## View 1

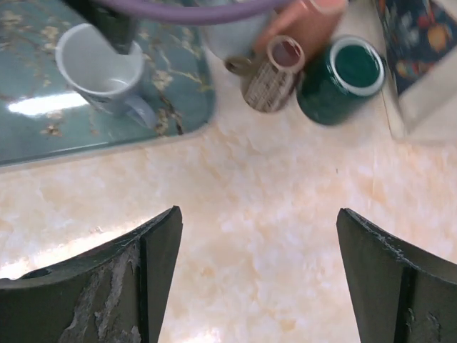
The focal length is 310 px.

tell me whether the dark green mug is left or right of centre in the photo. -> right
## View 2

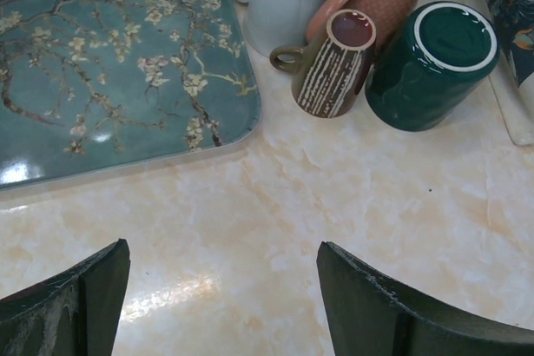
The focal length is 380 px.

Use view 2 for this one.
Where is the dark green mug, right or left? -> right
